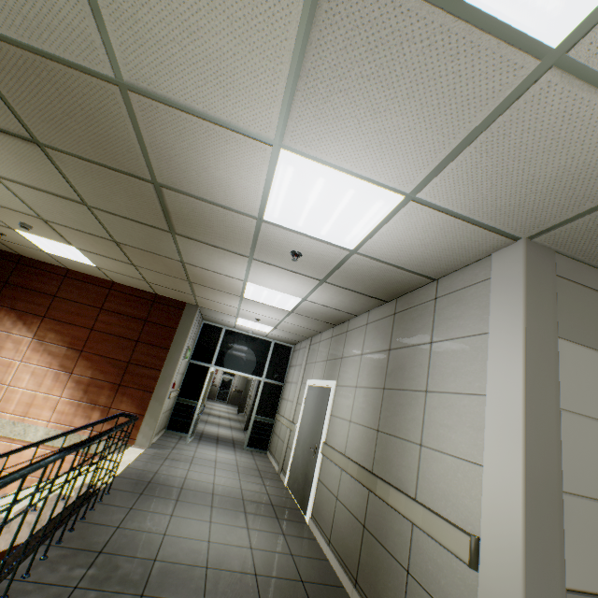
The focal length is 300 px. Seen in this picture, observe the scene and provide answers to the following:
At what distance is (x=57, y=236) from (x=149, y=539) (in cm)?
465

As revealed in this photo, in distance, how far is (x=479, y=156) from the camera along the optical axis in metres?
1.72

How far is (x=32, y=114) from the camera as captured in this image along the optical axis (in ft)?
7.48

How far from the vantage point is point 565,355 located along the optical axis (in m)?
2.14

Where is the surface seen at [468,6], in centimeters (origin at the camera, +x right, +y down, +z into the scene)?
(65, -112, 115)

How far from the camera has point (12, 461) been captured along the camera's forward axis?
5883 millimetres

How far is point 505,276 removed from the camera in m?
2.36

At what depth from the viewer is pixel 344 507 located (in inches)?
147

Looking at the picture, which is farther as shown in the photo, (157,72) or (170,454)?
(170,454)

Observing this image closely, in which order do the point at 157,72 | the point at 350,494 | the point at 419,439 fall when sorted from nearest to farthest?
the point at 157,72 → the point at 419,439 → the point at 350,494

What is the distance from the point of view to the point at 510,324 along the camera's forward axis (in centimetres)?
219

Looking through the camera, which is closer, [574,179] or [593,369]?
[574,179]

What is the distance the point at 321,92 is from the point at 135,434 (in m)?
7.33

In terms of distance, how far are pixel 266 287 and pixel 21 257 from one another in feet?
20.2

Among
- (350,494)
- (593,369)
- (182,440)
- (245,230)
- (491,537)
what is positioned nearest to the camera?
(491,537)

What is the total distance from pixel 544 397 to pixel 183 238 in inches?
152

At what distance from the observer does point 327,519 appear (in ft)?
13.3

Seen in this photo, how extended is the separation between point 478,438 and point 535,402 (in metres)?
0.48

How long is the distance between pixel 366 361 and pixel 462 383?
6.20 ft

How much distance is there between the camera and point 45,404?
623 centimetres

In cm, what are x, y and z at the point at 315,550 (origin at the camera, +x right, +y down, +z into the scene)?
(21, 322, 382)

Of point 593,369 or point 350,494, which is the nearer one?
point 593,369

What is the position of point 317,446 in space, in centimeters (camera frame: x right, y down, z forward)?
(32, 255, 517)
